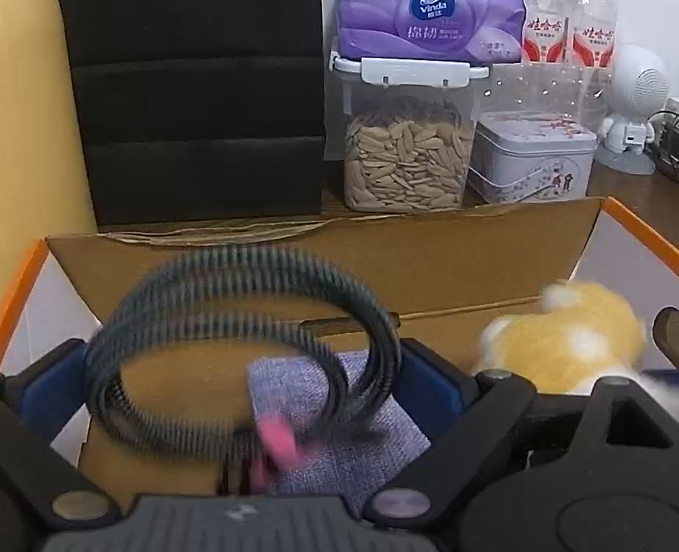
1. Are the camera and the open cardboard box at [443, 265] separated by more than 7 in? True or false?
True.
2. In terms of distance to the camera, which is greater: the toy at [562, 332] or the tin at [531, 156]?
The tin.
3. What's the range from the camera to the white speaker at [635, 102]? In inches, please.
19.8 in.
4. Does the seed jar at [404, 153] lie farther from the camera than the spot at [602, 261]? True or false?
True.
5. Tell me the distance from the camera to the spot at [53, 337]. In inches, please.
9.0 in.
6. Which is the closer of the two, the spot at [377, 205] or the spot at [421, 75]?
The spot at [421, 75].
